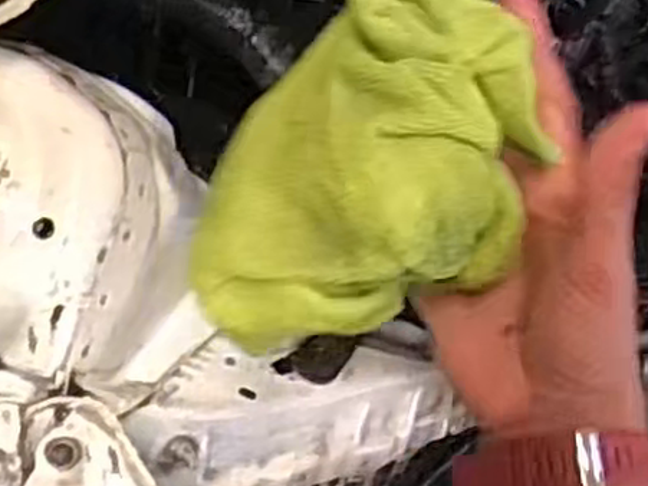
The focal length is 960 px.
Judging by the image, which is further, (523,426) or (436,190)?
(523,426)

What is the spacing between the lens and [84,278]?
499 mm

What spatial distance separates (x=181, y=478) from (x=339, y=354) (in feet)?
0.413

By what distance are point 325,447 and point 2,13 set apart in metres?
0.325

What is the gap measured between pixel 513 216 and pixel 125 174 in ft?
0.772

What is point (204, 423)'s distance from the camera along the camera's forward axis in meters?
0.572

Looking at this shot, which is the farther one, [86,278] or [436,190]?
[86,278]

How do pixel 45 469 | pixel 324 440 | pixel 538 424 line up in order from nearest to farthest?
pixel 538 424
pixel 45 469
pixel 324 440

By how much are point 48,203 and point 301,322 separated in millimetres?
194

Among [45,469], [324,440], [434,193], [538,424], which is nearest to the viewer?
[434,193]

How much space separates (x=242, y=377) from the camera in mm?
605

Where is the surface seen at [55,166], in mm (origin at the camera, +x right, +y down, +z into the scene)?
(-132, -38, 497)

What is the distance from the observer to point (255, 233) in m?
0.351

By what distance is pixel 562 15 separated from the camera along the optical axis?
23.09 inches

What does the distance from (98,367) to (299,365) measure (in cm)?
13.7

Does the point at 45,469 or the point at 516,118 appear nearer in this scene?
the point at 516,118

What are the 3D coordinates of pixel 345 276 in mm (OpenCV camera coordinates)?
(8, 12, 343)

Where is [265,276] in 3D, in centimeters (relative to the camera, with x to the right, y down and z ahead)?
(-2.1, 1.2, 35.1)

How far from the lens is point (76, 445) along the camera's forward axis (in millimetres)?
478

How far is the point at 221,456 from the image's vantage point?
58.5 centimetres

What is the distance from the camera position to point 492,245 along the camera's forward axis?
36.0 cm

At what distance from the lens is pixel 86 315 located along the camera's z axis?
504mm

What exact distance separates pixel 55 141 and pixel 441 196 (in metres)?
0.245
